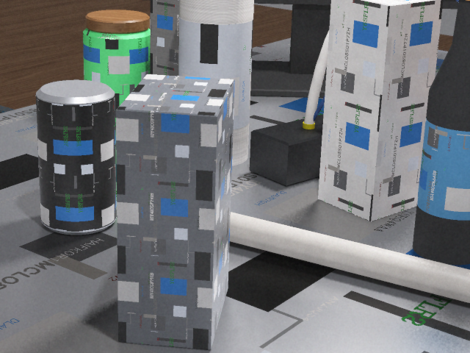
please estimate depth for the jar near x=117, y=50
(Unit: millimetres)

1078 mm

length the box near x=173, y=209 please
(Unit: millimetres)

187 mm

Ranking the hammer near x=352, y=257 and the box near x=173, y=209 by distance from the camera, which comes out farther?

the hammer

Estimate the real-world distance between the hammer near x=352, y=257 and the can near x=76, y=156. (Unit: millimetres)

241 mm

